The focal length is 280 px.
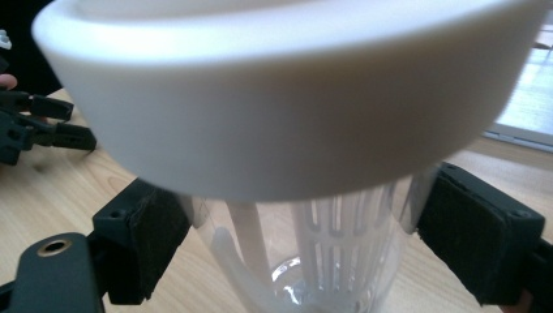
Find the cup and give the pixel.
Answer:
[307,254]

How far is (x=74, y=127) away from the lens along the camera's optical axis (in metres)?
0.282

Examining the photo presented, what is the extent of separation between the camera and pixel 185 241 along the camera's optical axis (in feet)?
0.677

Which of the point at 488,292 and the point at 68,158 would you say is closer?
the point at 488,292

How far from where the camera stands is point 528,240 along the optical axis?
6.1cm

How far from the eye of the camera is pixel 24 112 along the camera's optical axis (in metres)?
0.310

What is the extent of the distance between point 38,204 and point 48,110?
0.439 feet

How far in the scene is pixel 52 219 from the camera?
9.56 inches

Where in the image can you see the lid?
(281, 98)

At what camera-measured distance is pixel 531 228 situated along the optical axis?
60 millimetres

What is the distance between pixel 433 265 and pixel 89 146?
0.328m

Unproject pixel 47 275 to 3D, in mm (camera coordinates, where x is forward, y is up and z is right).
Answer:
(53, -22, -43)

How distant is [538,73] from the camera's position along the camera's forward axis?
27.0 centimetres

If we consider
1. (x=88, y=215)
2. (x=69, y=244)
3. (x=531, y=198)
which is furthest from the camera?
(x=88, y=215)

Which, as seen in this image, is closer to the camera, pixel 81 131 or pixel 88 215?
pixel 88 215

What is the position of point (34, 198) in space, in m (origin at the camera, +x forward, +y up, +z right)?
(0.266, -0.040, -0.228)

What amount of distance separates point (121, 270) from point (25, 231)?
0.249 m

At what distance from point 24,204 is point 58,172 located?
0.040 metres

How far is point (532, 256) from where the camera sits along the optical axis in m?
0.062
